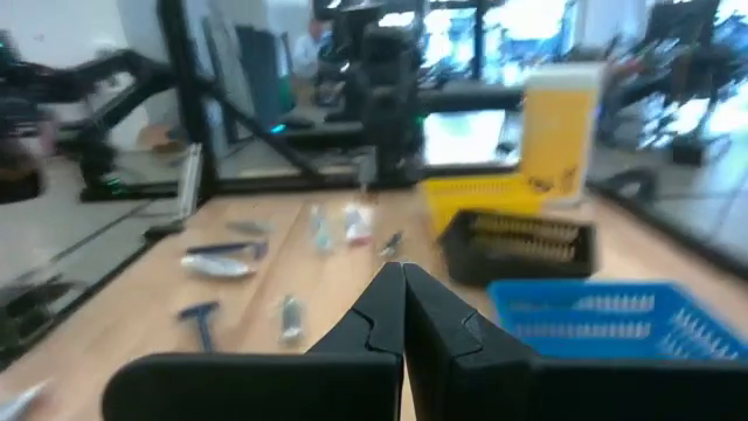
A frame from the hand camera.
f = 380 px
> With 5 inches more along my pointing direction, would I still be short of the blue bin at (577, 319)? Return a boolean.
True
> Left or right: where is the blue bin relative to the jaws?
right
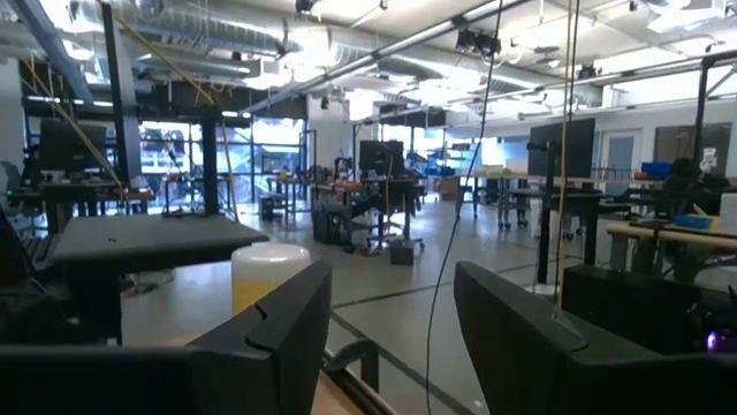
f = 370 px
> With 9 inches more along my pointing direction, would I still be short of the yellow bin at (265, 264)? Return a boolean.
True
> Left or right: where is the yellow bin relative to the jaws?
left
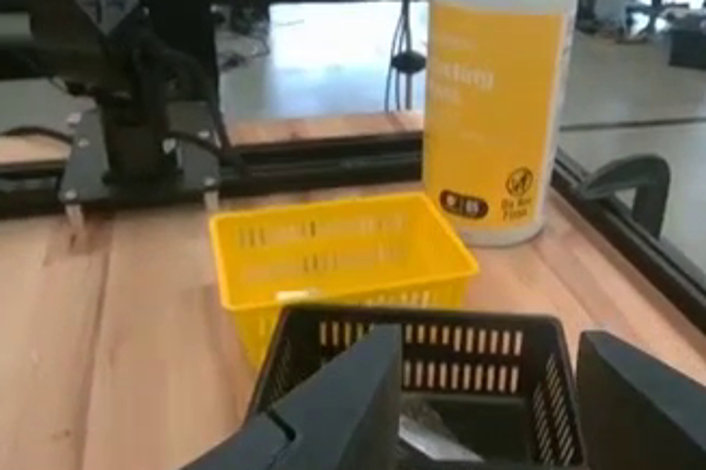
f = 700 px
> With 30 inches more along my pointing direction, would I still be short of the yellow bin at (353, 251)? Return a boolean.
False
> Left or right: where is the yellow bin at (353, 251) relative to the jaws?
left
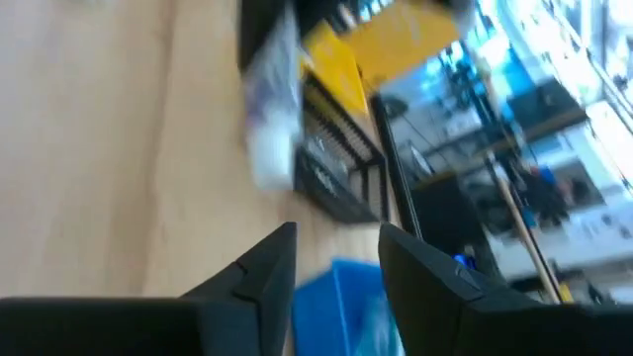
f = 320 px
> With 1.6 inches more along my pointing direction, would I still be short of the blue bin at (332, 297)? Return a boolean.
True
